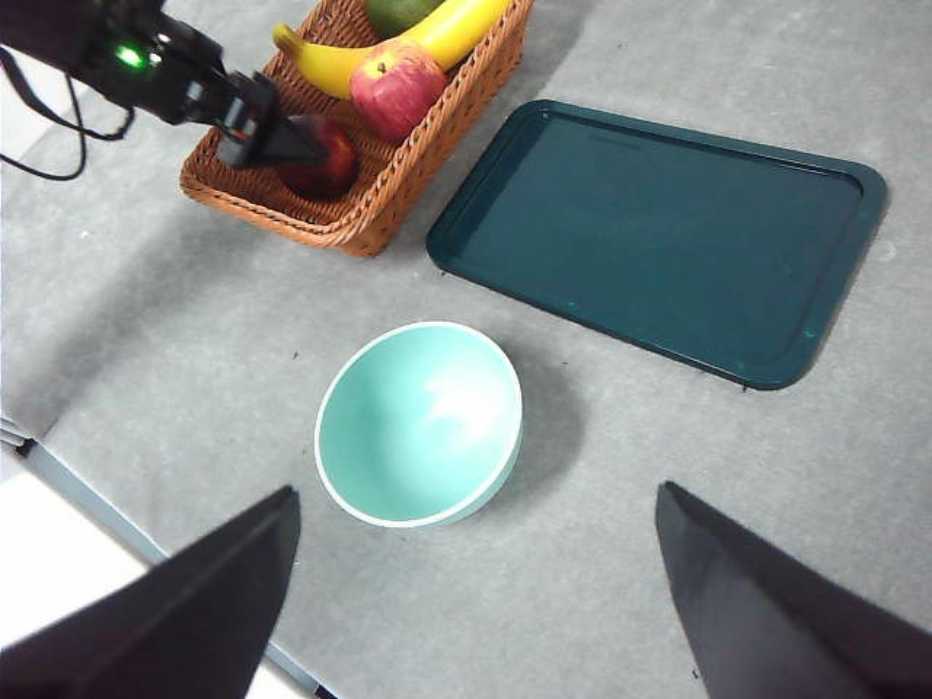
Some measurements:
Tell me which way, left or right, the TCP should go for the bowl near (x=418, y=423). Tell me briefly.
Left.
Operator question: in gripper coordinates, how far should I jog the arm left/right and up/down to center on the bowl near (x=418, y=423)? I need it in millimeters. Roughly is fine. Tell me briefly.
Shift 38 mm left and 124 mm down.
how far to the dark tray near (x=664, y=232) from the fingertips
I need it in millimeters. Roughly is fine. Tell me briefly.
Around 344 mm, I'd say.
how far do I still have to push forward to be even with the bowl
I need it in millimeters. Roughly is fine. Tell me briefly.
Around 267 mm forward.
